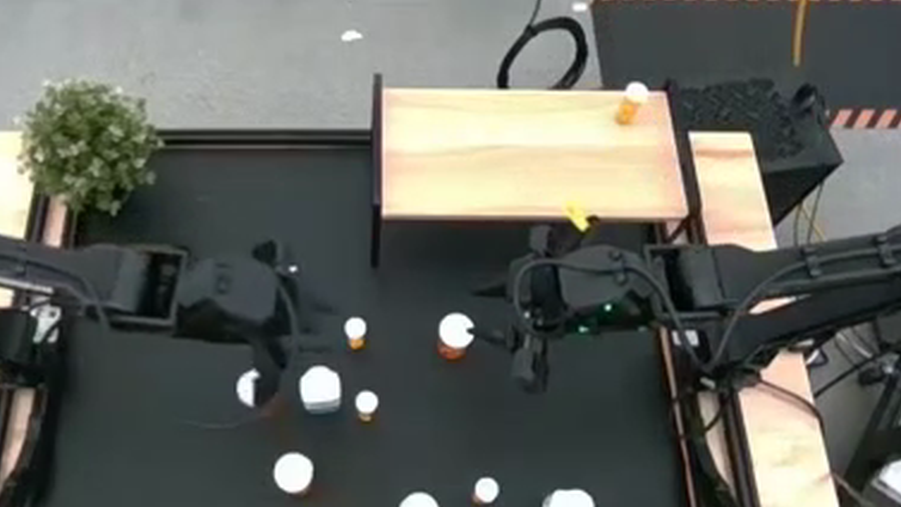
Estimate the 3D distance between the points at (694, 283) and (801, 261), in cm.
9.7
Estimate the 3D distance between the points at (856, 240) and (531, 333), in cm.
31.2
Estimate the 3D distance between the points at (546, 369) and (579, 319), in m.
0.063
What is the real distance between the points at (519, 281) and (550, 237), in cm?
9.8
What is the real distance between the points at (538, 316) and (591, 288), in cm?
6.9
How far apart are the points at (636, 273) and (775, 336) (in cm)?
29.5
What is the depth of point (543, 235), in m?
0.840
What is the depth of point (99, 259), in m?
0.700
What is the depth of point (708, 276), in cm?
71.4
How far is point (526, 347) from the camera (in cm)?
78.6
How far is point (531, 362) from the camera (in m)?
0.779
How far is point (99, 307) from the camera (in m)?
0.686
